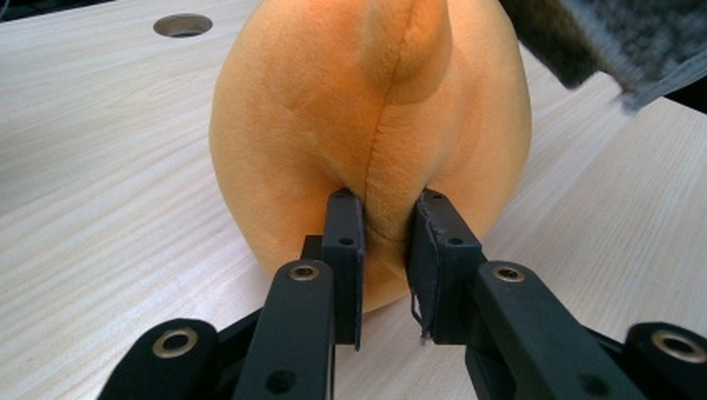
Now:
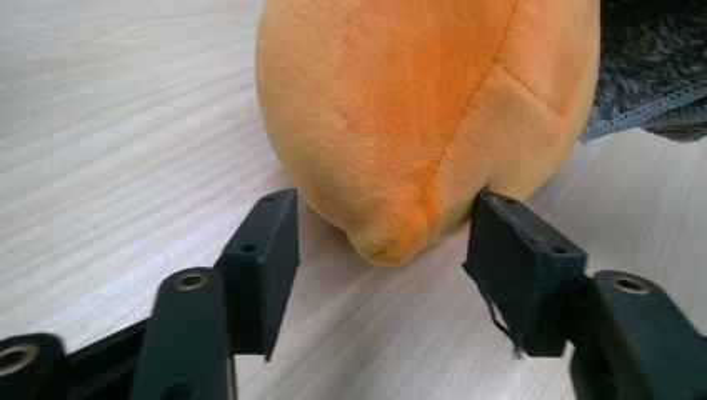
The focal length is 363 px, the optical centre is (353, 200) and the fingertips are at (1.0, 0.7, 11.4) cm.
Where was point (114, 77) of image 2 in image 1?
[140, 131]
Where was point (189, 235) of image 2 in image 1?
[199, 263]
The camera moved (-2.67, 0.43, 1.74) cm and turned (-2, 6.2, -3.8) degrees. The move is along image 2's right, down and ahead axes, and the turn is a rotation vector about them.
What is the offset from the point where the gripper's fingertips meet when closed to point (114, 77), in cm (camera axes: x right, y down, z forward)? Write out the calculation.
Match in image 1: (140, 131)
Lens distortion: small
With the camera's turn undone = (140, 131) rotated by (2, -6.2, 3.8) degrees = (87, 96)
Disparity in x = 87 - 114 = -27 px
Pixels from centre = 87 - 353 = -266 px
Depth = (focal length × move right - pixels from centre × move ahead) / disparity = (363 × (-2.67) - (-266) × 1.74) / (-27) = (-969.21 - (-462.84)) / (-27) = -506.37 / (-27) = 18.8 cm
Right of the camera ≈ -12.6 cm
Down from the camera ≈ -6.4 cm
From the fingertips = (right, down, depth) - fingertips = (-12.6, -6.4, 18.8) - (1.0, 0.7, 11.4) = (-13.6, -7.1, 7.4) cm
If I closed now, would that point be between the fingertips? no
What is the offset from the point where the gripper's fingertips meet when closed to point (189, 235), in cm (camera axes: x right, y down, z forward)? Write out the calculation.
Match in image 1: (199, 263)
Lens distortion: small
With the camera's turn undone = (199, 263) rotated by (2, -6.2, 3.8) degrees = (147, 241)
Disparity in x = 147 - 189 = -42 px
Pixels from centre = 147 - 353 = -206 px
Depth = (focal length × move right - pixels from centre × move ahead) / disparity = (363 × (-2.67) - (-206) × 1.74) / (-42) = (-969.21 - (-358.44)) / (-42) = -610.77 / (-42) = 14.5 cm
Right of the camera = (x - centre x) × depth / focal length = (189 - 353) × 14.5 / 363 = -6.6 cm
Down from the camera = (y - centre y) × depth / focal length = (235 - 200) × 14.5 / 363 = 1.4 cm
From the fingertips = (right, down, depth) - fingertips = (-6.6, 1.4, 14.5) - (1.0, 0.7, 11.4) = (-7.6, 0.7, 3.1) cm
If I closed now, would that point be between the fingertips? no
